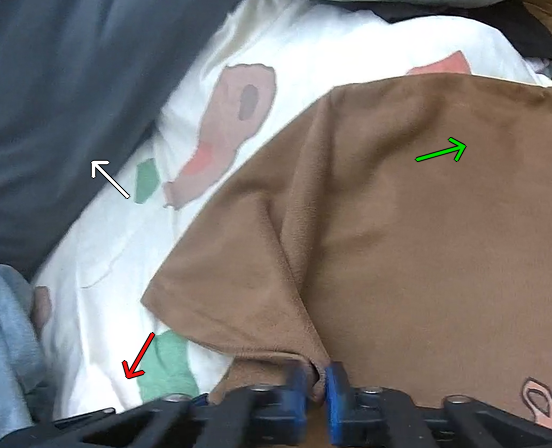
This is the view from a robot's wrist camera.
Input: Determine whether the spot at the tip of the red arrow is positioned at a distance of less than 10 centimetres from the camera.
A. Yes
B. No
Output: B
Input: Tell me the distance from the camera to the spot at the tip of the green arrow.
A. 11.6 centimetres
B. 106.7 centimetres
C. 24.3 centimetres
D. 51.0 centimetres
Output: C
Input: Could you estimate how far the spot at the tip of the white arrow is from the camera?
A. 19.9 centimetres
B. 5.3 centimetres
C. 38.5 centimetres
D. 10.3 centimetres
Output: C
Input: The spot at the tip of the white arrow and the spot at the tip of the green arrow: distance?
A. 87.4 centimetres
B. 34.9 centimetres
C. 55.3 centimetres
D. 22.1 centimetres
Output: B
